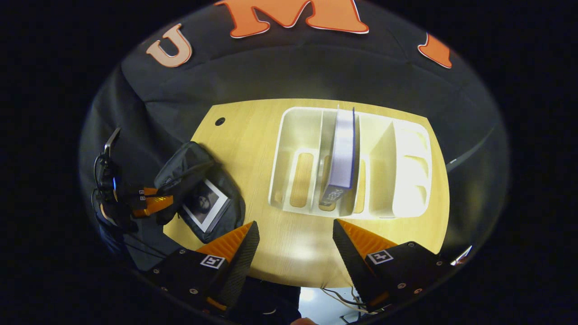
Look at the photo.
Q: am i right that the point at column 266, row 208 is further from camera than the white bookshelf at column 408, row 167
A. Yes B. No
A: A
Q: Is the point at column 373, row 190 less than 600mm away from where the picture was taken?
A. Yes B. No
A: A
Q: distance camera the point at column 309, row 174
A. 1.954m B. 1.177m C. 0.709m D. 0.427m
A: D
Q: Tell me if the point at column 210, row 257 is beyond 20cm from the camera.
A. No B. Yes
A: A
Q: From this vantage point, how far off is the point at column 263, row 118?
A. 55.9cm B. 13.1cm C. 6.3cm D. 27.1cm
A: A
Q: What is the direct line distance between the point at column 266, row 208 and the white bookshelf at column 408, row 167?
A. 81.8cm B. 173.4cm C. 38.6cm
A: C
